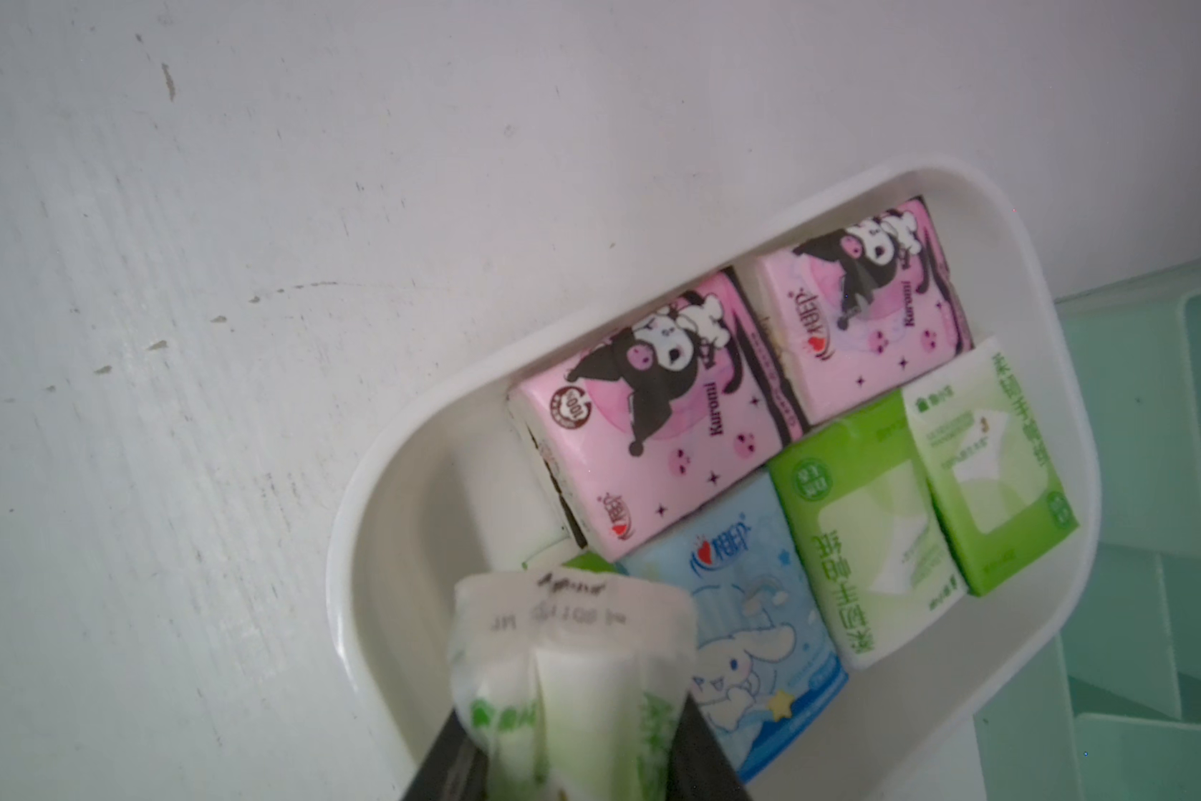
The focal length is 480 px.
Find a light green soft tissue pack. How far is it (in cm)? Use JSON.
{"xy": [596, 729], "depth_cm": 6.7}
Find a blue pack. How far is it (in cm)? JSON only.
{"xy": [769, 670], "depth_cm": 14.3}
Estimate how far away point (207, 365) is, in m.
0.154
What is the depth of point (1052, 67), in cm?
26.8
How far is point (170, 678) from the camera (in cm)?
15.1
